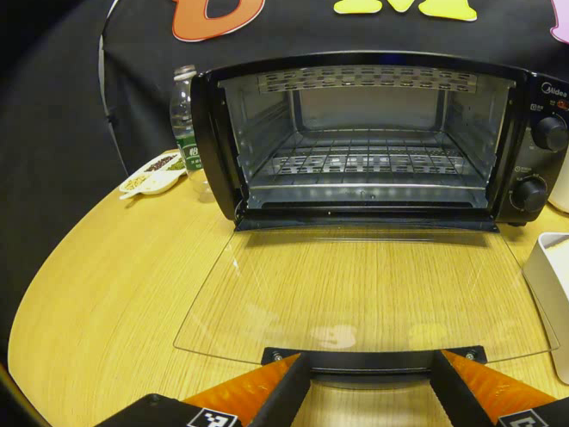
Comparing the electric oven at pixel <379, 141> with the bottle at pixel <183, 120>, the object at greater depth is the electric oven.
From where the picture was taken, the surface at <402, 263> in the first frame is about twenty-one centimetres away.
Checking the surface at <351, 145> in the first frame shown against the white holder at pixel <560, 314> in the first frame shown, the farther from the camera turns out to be the surface at <351, 145> in the first frame shown.
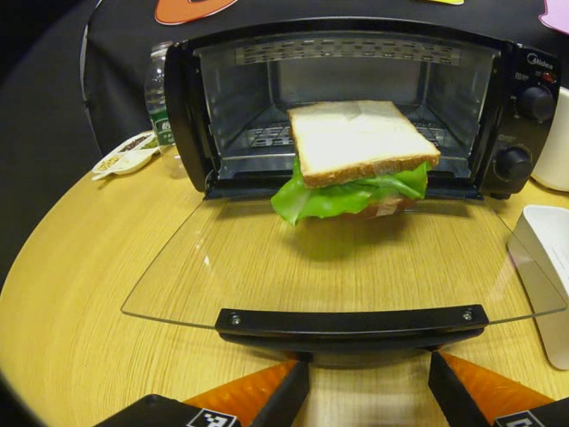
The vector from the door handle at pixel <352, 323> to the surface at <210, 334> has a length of ten centimetres.
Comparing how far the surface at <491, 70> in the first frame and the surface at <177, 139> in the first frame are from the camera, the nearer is the surface at <491, 70> in the first frame.
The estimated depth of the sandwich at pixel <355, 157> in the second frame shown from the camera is seventeen centimetres.
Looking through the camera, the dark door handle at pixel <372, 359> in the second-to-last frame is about thirteen centimetres away.
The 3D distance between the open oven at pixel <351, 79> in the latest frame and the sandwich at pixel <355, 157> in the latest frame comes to twenty-six centimetres.
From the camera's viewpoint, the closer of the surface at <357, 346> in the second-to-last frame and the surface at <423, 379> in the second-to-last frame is the surface at <423, 379> in the second-to-last frame.
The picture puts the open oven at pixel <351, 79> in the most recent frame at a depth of thirty-five centimetres.
